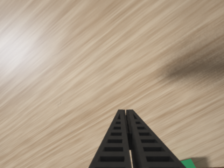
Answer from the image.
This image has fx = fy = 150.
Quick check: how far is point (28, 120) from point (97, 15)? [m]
0.167 meters.
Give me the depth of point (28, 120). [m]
0.205 meters.
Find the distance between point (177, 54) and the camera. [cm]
16.7 centimeters.
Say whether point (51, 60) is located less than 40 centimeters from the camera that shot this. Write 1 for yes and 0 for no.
1
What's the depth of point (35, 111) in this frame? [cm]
19.9 centimeters.
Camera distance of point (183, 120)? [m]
0.202 meters.
